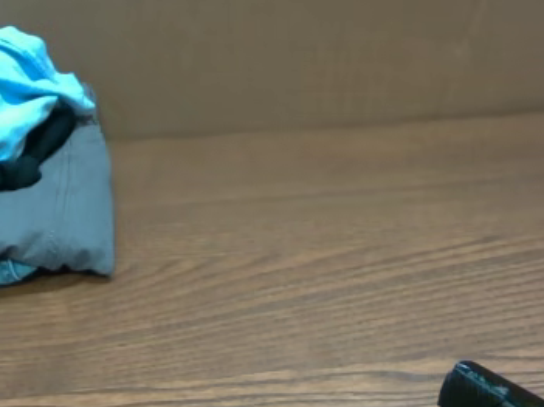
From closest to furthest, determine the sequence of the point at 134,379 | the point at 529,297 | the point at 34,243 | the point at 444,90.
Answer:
1. the point at 134,379
2. the point at 34,243
3. the point at 529,297
4. the point at 444,90

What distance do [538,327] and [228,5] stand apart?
408 mm

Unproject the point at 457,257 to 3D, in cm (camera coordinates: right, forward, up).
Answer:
(14.4, 41.6, -4.3)

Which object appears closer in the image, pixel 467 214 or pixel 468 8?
pixel 467 214

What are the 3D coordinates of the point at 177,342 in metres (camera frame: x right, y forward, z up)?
(-0.062, 0.321, -0.090)

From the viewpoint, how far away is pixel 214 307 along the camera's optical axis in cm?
35.2

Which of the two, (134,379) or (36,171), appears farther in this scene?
(36,171)

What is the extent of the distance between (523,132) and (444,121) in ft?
0.29

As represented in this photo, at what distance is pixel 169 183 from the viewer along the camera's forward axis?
19.86 inches

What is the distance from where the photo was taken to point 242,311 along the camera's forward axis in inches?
13.79

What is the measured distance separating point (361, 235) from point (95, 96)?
33.9 centimetres

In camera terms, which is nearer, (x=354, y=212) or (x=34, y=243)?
(x=34, y=243)

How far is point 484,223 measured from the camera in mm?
460

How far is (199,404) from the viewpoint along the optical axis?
283mm

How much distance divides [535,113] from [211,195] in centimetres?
46.0

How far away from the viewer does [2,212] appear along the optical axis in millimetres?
339

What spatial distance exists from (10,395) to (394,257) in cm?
29.1

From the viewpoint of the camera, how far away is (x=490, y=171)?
54.6 centimetres

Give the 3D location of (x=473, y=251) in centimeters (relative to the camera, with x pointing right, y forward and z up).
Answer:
(15.8, 42.3, -3.8)

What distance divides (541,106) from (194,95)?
1.474ft

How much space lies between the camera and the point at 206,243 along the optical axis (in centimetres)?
41.8

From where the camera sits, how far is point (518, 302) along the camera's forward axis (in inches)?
14.65

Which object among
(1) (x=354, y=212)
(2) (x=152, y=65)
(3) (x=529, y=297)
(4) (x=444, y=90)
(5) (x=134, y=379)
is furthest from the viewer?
(4) (x=444, y=90)
